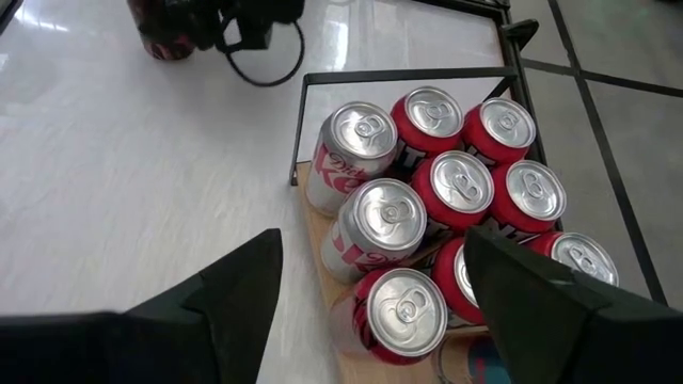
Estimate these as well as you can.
Nearer to camera: the surface at 243,122, or the surface at 475,140?

surface at 475,140

Which one is less deep in the scene, the surface at 158,255 or the surface at 450,130?

surface at 450,130

In three-dimensional space, how far apart are the can tops at 461,182 and the surface at 653,109 (mm)?

2499

How far apart are the surface at 450,130 and the surface at 438,172 in real space, point to point (mm)?

46

How far into the scene is the can tops at 461,182, counting from the camera (mm)?

272

